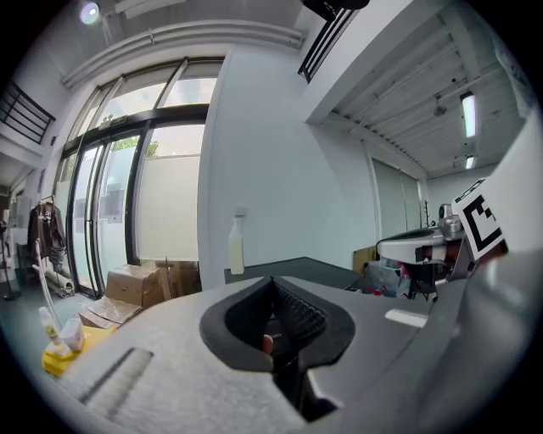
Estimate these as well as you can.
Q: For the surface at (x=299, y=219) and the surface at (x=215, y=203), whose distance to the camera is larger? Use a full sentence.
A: Depth comparison of the surface at (x=299, y=219) and the surface at (x=215, y=203): the farther is the surface at (x=299, y=219).
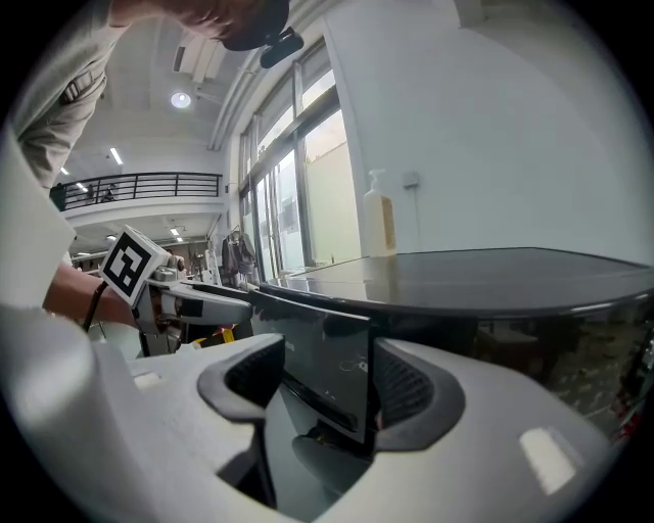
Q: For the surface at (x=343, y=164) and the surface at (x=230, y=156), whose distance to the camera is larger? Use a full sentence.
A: Depth comparison of the surface at (x=343, y=164) and the surface at (x=230, y=156): the farther is the surface at (x=230, y=156).
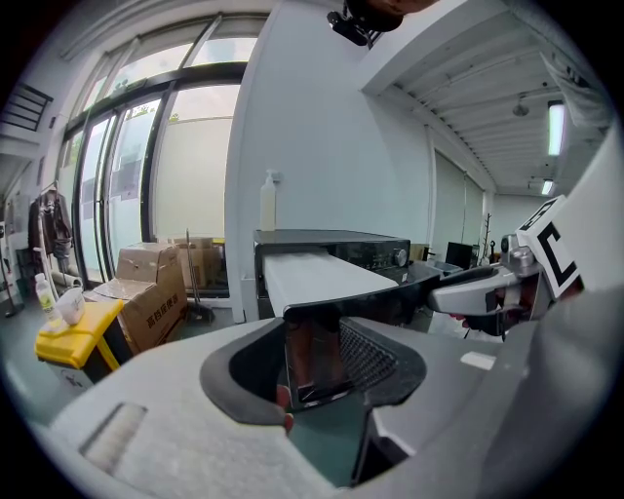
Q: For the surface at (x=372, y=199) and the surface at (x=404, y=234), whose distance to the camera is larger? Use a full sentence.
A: Depth comparison of the surface at (x=372, y=199) and the surface at (x=404, y=234): the farther is the surface at (x=404, y=234).
